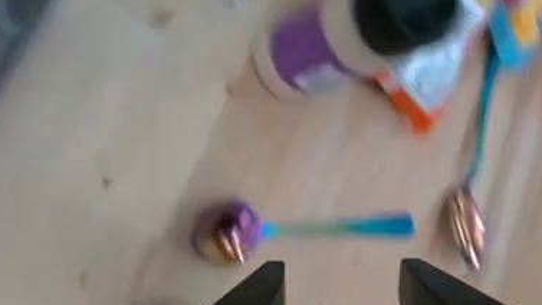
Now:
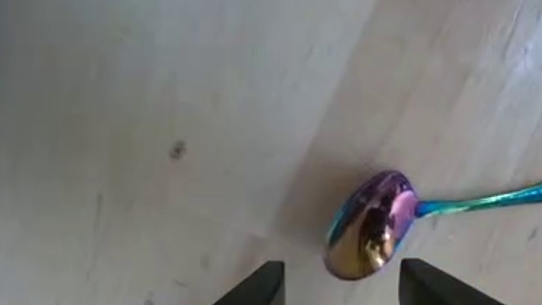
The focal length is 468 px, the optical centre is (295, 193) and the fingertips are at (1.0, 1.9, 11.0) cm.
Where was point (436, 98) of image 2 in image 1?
[269, 163]
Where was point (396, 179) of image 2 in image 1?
[247, 212]
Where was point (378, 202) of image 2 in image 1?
[238, 224]
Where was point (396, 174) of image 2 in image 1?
[247, 210]
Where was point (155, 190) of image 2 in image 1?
[92, 207]
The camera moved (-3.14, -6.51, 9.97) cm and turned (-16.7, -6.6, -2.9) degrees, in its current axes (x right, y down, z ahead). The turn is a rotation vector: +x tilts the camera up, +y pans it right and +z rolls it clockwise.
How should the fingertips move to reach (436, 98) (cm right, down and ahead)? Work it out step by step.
Same point in image 1: (269, 163)
Lens distortion: small
With the camera's turn undone = (269, 163) rotated by (16.7, 6.6, 2.9) degrees = (329, 19)
Shift in x = 329 - 436 = -107 px
Pixels from centre = 329 - 295 = 34 px
Depth = (focal length · move right - pixels from centre · move ahead) / shift = (468 · (-3.14) - 34 · 9.97) / (-107) = (-1469.52 - 338.98) / (-107) = -1808.5 / (-107) = 16.9 cm
Right of the camera = (x - centre x) · depth / focal length = (436 - 295) · 16.9 / 468 = 5.1 cm
Down from the camera = (y - centre y) · depth / focal length = (98 - 193) · 16.9 / 468 = -3.4 cm
Offset = (right, down, depth) - fingertips = (5.1, -3.4, 16.9) - (1.0, 1.9, 11.0) = (4.1, -5.3, 5.9) cm
If I closed now, would that point be between the fingertips? no
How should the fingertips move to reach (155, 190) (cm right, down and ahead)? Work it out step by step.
Same point in image 1: (92, 207)
Lens distortion: small
With the camera's turn undone = (92, 207) rotated by (16.7, 6.6, 2.9) degrees = (150, 61)
Shift in y = 61 - 190 = -129 px
Pixels from centre = 61 - 193 = -132 px
Depth = (focal length · move down - pixels from centre · move ahead) / shift = (468 · (-6.51) - (-132) · 9.97) / (-129) = (-3046.68 - (-1316.04)) / (-129) = -1730.64 / (-129) = 13.4 cm
Right of the camera = (x - centre x) · depth / focal length = (155 - 295) · 13.4 / 468 = -4.0 cm
Down from the camera = (y - centre y) · depth / focal length = (190 - 193) · 13.4 / 468 = -0.1 cm
Offset = (right, down, depth) - fingertips = (-4.0, -0.1, 13.4) - (1.0, 1.9, 11.0) = (-5.0, -2.0, 2.4) cm
If I closed now, would that point be between the fingertips? no
